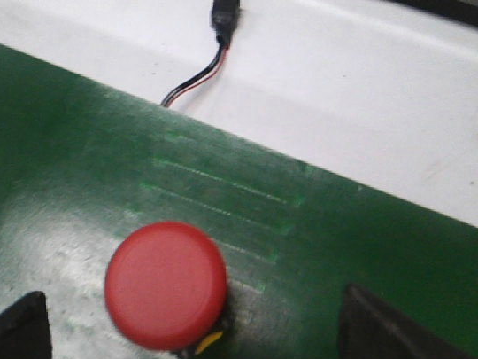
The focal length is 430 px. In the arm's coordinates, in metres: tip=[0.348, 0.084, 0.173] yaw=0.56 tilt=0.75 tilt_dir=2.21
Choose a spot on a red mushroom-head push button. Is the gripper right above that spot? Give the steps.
Red mushroom-head push button: pixel (165, 284)
Where the gripper would land: (207, 330)
Offset right in the image ≈ -0.013 m
Offset up in the image ≈ 0.014 m
Image right, in the arm's axes = (cos(yaw), sin(yaw)) = (cos(0.56), sin(0.56)) = (0.847, 0.531)
Image up, in the arm's axes = (-sin(yaw), cos(yaw)) = (-0.531, 0.847)
Move = offset right * image right + offset up * image up = -0.013 * (0.847, 0.531) + 0.014 * (-0.531, 0.847) = (-0.018, 0.005) m
Goal = tip + move = (0.348, 0.084) + (-0.018, 0.005) = (0.330, 0.089) m
Length of the move = sqrt((-0.018)^2 + 0.005^2) = 0.019 m
Lined up (within 0.02 m)? 0.019 < 0.02, so yes
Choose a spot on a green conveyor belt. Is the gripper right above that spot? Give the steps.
Green conveyor belt: pixel (19, 159)
Where the gripper would land: (207, 330)
Offset right in the image ≈ -0.103 m
Offset up in the image ≈ 0.098 m
Image right, in the arm's axes = (cos(yaw), sin(yaw)) = (cos(0.56), sin(0.56)) = (0.847, 0.531)
Image up, in the arm's axes = (-sin(yaw), cos(yaw)) = (-0.531, 0.847)
Move = offset right * image right + offset up * image up = -0.103 * (0.847, 0.531) + 0.098 * (-0.531, 0.847) = (-0.139, 0.028) m
Goal = tip + move = (0.348, 0.084) + (-0.139, 0.028) = (0.209, 0.112) m
Length of the move = sqrt((-0.139)^2 + 0.028^2) = 0.142 m
Lined up (within 0.02 m)? 0.142 >= 0.02, so no
